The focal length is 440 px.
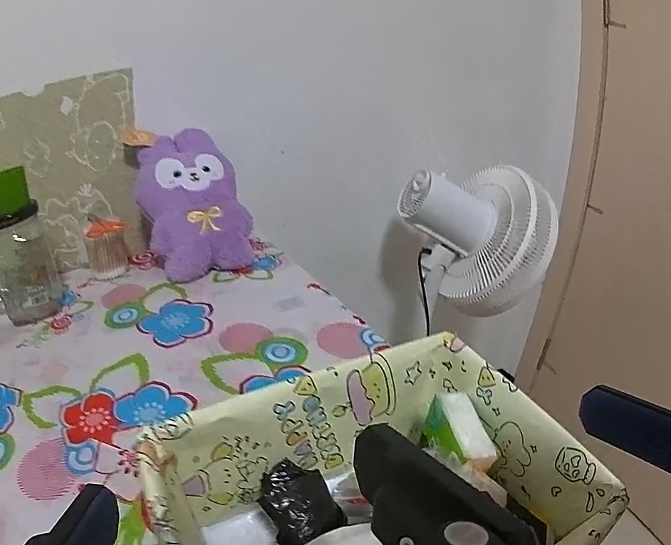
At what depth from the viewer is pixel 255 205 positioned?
708 millimetres

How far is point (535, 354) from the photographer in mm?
1270

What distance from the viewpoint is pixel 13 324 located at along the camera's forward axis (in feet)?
1.412

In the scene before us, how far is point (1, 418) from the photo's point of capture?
292 millimetres

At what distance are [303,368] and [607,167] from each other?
0.993 metres

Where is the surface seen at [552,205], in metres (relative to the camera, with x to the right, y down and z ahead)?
(0.372, -0.131, 0.688)

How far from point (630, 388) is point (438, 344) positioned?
1.032 meters

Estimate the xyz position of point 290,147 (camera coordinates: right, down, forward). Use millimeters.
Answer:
(-68, -209, 702)

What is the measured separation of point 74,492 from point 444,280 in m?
0.674

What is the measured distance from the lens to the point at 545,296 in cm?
121.0

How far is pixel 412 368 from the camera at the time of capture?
0.253m

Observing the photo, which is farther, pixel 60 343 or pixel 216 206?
pixel 216 206

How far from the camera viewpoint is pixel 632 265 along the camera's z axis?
0.924 m

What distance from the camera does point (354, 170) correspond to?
784 mm

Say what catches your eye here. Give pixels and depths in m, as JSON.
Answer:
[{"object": "yellow cartoon-print fabric box", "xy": [322, 412], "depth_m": 0.227}, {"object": "green lid", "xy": [8, 190], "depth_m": 0.384}, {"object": "small orange-lidded jar", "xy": [104, 243], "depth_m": 0.514}, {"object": "purple plush", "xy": [197, 204], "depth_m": 0.525}]

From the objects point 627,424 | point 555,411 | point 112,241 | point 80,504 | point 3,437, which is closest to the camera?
point 80,504

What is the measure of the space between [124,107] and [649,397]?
1276mm

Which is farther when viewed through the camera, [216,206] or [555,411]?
[555,411]
